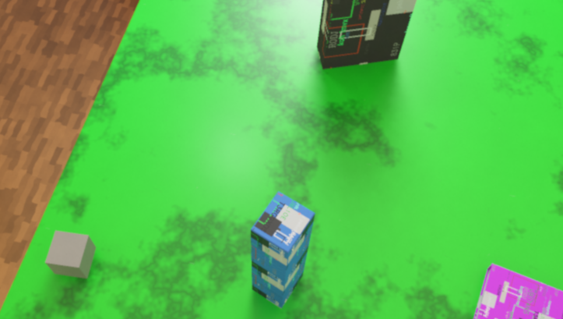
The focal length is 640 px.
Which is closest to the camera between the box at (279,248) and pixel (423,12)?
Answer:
box at (279,248)
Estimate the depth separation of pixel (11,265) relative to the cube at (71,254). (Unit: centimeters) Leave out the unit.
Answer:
89.8
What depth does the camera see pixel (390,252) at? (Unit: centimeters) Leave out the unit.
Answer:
72.9
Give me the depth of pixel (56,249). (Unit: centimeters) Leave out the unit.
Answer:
67.8
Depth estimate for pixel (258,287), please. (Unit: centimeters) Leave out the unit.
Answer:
67.9
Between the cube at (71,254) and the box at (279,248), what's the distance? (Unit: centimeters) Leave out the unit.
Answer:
26.1
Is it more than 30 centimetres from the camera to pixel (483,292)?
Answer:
yes
